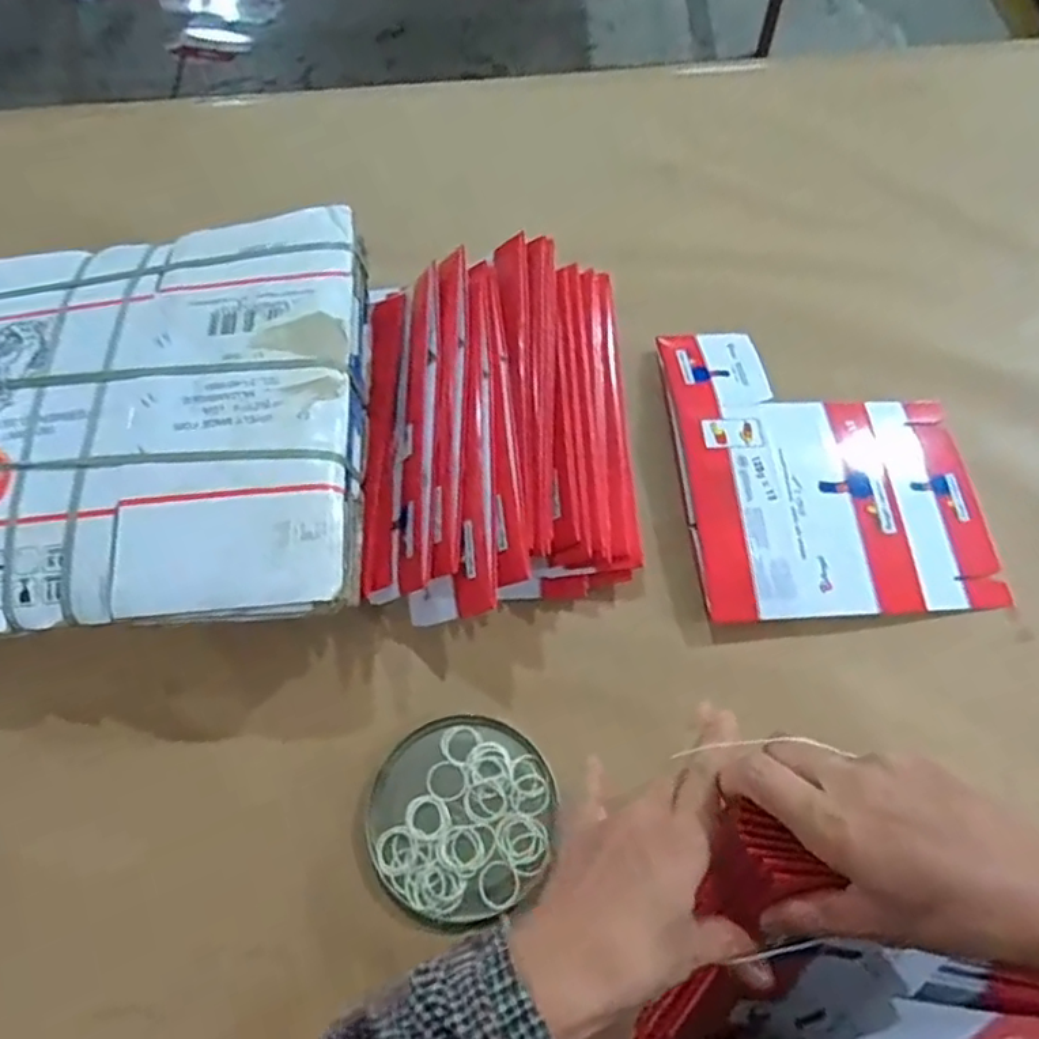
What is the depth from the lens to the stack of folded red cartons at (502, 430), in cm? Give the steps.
Opposite edges: (517, 233), (517, 601)
True size parallel to the image plane ≈ 37.4 cm
Size in the image = 601 - 233 = 368 px
Focal length ≈ 760 px
Depth = focal length × true size / size in the image = 760 × 37.4 / 368 = 77.2 cm
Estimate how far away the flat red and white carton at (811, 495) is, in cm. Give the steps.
Opposite edges: (657, 339), (1010, 605)
True size parallel to the image plane ≈ 45.9 cm
Size in the image = √((1010 - 657)² + (605 - 339)²) = 442 px
Depth = focal length × true size / size in the image = 760 × 45.9 / 442 = 78.9 cm
